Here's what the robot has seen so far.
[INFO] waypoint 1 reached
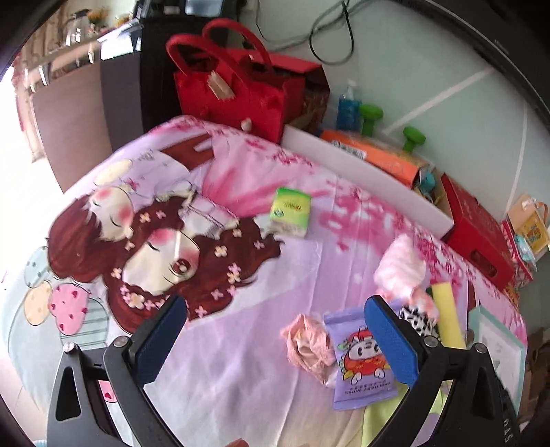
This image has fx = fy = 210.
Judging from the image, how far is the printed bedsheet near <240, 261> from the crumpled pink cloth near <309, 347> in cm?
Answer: 11.2 cm
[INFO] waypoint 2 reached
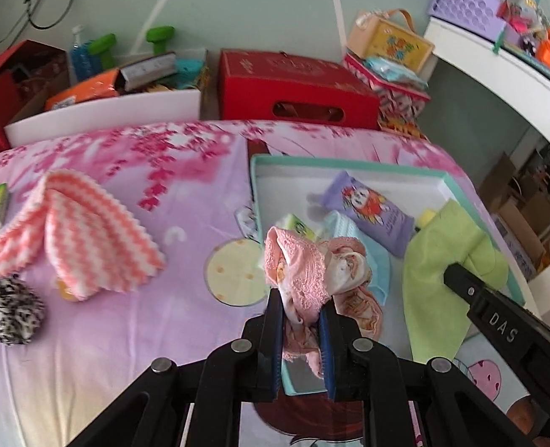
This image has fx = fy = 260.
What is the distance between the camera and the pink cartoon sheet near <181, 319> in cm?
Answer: 17.8 cm
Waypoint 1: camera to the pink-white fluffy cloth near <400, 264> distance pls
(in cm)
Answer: 18.9 cm
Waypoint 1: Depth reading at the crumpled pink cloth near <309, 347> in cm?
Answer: 16.5 cm
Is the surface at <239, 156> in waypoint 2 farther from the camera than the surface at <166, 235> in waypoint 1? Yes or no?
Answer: Yes
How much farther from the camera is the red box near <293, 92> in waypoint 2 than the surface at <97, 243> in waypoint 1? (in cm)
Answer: 25.3 cm
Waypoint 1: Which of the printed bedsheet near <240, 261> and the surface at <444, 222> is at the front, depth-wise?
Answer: The printed bedsheet near <240, 261>
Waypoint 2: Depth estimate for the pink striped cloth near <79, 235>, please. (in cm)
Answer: 16.8 cm
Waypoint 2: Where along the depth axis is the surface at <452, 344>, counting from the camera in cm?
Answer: 13.0 cm
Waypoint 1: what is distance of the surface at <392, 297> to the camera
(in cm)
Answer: 15.6 cm
